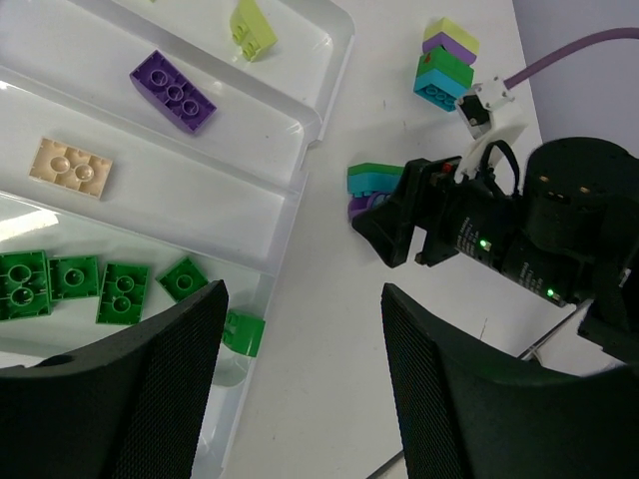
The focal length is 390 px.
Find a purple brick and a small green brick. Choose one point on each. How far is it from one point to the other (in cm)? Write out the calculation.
Purple brick: at (172, 90), depth ≈ 32.7 cm
Small green brick: at (241, 332), depth ≈ 33.2 cm
Offset across the image ≈ 21.3 cm
Depth offset = 33.2 − 32.7 = 0.5 cm
Distance = √(offset across the image² + depth offset²) = √(21.3² + 0.5²) = 21.3 cm
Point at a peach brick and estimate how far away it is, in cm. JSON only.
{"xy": [70, 168], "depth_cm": 28.7}
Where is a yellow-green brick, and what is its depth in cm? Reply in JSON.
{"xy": [252, 26], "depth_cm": 34.4}
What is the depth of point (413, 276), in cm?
48.0
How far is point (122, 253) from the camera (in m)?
0.322
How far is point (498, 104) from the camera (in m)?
0.291
